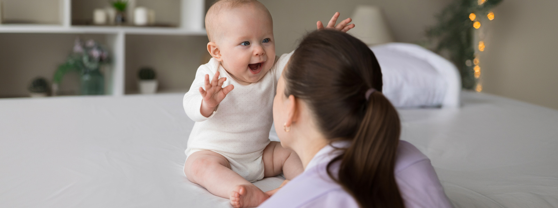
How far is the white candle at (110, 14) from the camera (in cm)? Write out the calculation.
Edges: (109, 6), (113, 24)
Actual size: about 11.6 cm
Size in pixels = sqrt((113 - 109)^2 + (24 - 6)^2) = 18 px
Focal length: about 420 px
Depth = focal length * actual size / size in pixels = 420 * 11.6 / 18 = 270.7 cm
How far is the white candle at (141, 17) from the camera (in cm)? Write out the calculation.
Edges: (140, 6), (140, 25)
Actual size: about 12.0 cm
Size in pixels = 25 - 6 = 19 px
Depth = focal length * actual size / size in pixels = 420 * 12.0 / 19 = 265.3 cm
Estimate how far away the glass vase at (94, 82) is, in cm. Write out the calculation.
Edges: (95, 69), (94, 95)
Actual size: about 15.7 cm
Size in pixels = sqrt((95 - 94)^2 + (95 - 69)^2) = 26 px
Depth = focal length * actual size / size in pixels = 420 * 15.7 / 26 = 253.6 cm
